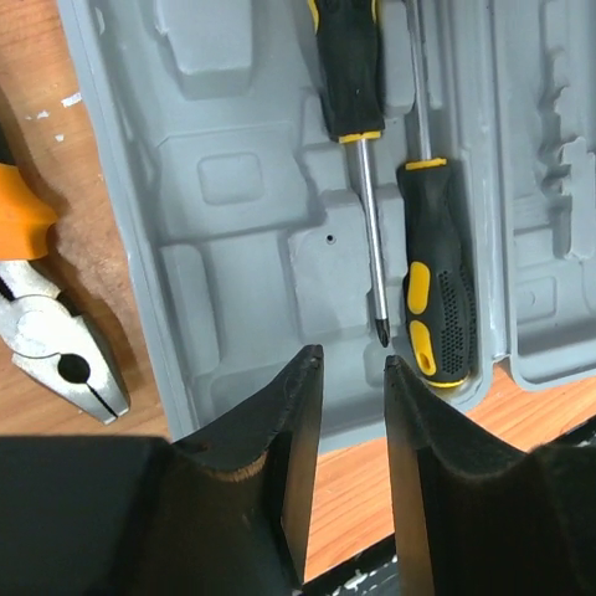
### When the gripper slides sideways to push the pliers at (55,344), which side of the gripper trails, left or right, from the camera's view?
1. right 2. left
1. right

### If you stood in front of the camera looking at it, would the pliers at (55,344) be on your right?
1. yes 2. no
1. yes

